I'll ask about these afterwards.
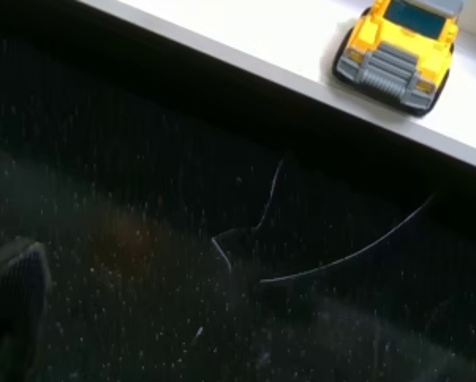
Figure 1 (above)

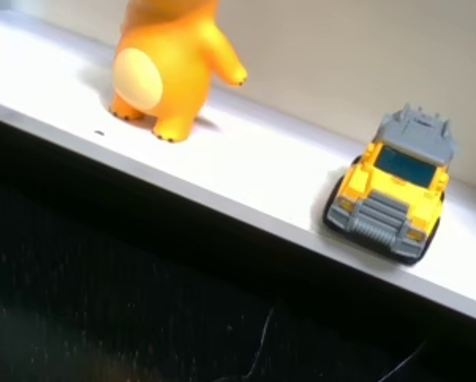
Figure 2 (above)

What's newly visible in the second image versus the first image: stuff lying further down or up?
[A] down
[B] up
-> B
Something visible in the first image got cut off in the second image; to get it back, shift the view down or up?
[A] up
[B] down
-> B
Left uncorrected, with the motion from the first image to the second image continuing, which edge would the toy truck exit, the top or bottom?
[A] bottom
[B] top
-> A
